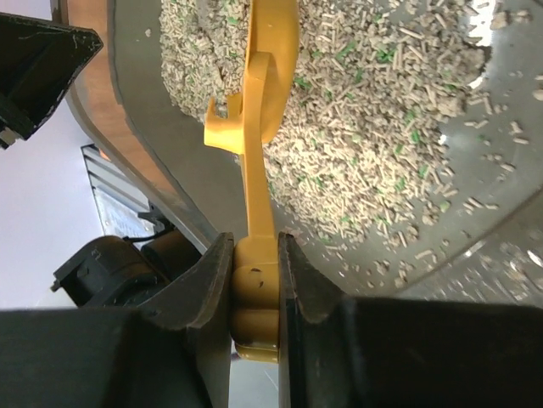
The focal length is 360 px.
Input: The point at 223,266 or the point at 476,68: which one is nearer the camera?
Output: point at 223,266
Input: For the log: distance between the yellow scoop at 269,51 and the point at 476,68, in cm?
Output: 10.0
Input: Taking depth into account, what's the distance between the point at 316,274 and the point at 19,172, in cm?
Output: 58.3
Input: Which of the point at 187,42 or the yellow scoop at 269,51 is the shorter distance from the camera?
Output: yellow scoop at 269,51
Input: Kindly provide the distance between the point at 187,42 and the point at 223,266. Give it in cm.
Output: 24.5
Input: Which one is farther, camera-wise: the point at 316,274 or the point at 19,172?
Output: point at 19,172
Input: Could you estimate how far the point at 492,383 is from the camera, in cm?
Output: 3.1
